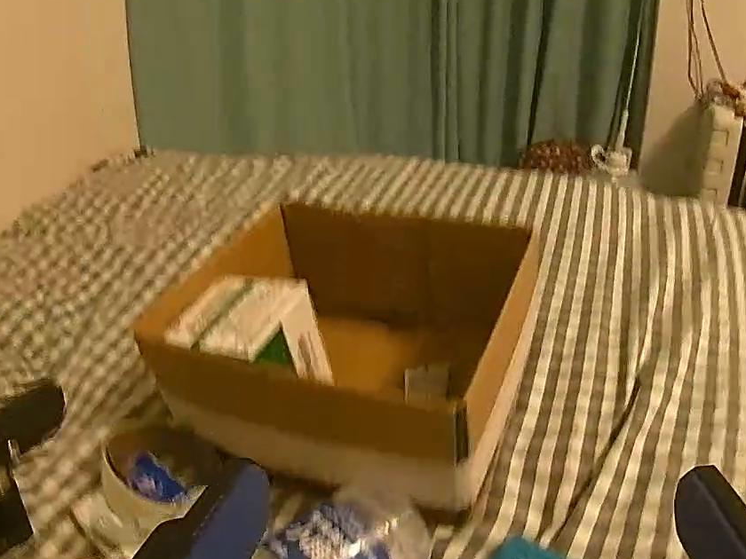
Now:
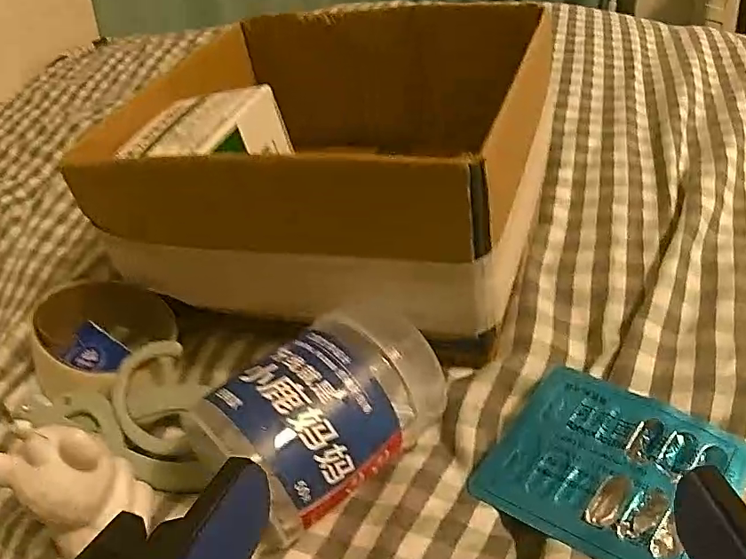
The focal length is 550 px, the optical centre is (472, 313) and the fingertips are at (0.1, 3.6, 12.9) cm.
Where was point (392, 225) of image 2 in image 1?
[399, 437]
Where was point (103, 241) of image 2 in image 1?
[155, 382]
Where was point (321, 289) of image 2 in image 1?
[342, 463]
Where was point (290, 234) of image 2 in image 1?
[324, 430]
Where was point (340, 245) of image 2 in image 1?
[361, 443]
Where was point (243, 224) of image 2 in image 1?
[288, 417]
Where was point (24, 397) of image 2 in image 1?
[95, 511]
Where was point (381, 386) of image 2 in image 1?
[384, 546]
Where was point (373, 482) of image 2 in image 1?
out of view
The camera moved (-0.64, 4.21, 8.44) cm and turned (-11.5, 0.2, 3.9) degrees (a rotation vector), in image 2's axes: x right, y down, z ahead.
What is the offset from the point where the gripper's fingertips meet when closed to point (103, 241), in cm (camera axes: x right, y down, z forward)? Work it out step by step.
In image 1: (155, 382)
Lens distortion: too large to triangulate
Depth by eye ≈ 24.7 cm
Right of the camera ≈ -20.0 cm
Down from the camera ≈ -3.9 cm
Offset = (right, down, depth) - fingertips = (-20.0, -3.9, 24.7) - (0.1, 3.6, 12.9) = (-20.1, -7.5, 11.8) cm
Would the fingertips close on that exact spot? no
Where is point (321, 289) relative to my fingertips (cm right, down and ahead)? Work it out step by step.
In image 1: (342, 463)
Lens distortion: too large to triangulate
Depth by eye ≈ 22.9 cm
Right of the camera ≈ -6.5 cm
Down from the camera ≈ -1.0 cm
Offset = (right, down, depth) - fingertips = (-6.5, -1.0, 22.9) - (0.1, 3.6, 12.9) = (-6.6, -4.6, 10.0) cm
Would the fingertips close on that exact spot? no
